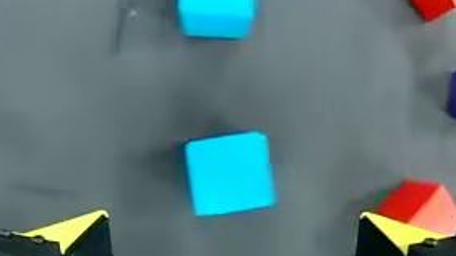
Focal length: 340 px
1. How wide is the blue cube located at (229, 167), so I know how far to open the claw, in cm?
Somewhere near 3.2 cm.
